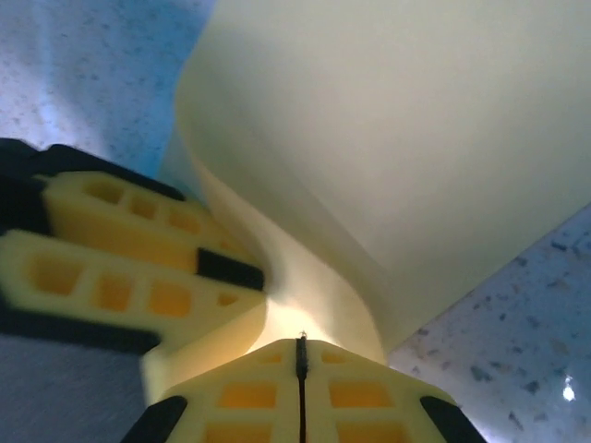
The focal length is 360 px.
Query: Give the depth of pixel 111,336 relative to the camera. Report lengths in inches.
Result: 2.6 in.
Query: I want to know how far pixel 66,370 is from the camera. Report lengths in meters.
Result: 0.064 m.
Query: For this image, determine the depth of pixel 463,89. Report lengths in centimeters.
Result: 6.8 cm.
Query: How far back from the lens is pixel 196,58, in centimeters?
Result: 10.5 cm.
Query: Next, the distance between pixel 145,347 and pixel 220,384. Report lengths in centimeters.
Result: 1.6 cm.
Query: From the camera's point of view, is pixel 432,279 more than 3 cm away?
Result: Yes.
